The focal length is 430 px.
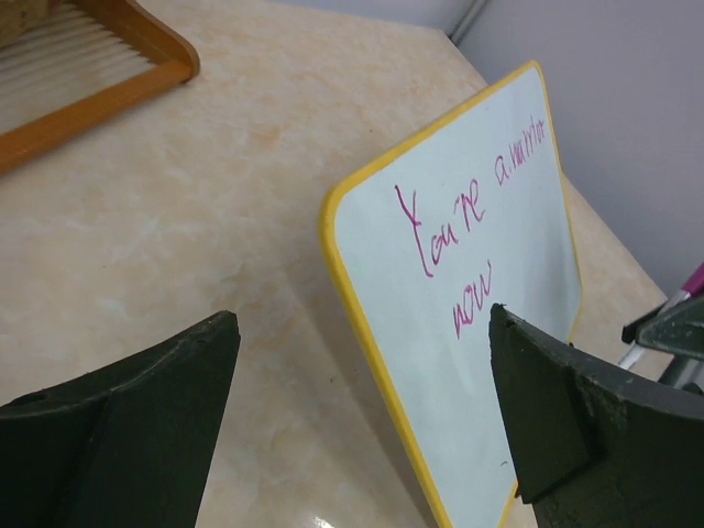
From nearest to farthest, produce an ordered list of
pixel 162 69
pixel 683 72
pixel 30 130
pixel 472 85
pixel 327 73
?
pixel 30 130 → pixel 162 69 → pixel 327 73 → pixel 683 72 → pixel 472 85

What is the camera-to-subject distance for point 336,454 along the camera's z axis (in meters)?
0.303

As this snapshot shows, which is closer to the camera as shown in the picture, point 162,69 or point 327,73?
point 162,69

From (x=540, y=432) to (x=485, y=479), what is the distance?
220mm

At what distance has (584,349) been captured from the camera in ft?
1.665

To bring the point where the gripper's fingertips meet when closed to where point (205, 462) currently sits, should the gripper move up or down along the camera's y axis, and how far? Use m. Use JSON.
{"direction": "down", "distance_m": 0.036}

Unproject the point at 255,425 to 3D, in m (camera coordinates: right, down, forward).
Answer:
(-0.069, 0.108, 0.288)

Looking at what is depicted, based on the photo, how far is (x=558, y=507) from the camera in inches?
3.74

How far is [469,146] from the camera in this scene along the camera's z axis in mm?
285

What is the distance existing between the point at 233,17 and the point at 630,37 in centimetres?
61.1

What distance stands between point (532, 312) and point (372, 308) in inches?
8.73

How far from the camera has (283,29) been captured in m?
0.578

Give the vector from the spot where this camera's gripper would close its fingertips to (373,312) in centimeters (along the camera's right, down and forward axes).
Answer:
(0.7, 0.4, 5.4)

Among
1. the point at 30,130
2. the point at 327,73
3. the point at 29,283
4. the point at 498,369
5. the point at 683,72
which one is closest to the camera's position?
the point at 498,369

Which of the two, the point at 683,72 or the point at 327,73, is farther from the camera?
the point at 683,72

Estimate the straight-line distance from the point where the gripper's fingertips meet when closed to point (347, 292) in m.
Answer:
0.042

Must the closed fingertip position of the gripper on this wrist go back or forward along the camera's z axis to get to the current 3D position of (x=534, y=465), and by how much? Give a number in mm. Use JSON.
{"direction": "back", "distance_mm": 40}

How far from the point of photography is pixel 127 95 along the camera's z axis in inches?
14.18

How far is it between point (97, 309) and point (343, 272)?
192mm

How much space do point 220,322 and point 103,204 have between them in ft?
0.822

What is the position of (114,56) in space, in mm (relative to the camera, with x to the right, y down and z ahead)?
(-228, -196, 400)

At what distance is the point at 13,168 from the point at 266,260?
191mm

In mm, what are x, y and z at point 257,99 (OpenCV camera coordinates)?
(-110, -183, 473)

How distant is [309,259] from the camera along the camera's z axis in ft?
1.260

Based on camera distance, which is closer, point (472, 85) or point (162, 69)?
point (162, 69)

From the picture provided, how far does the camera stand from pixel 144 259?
1.032 ft

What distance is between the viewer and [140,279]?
0.305m
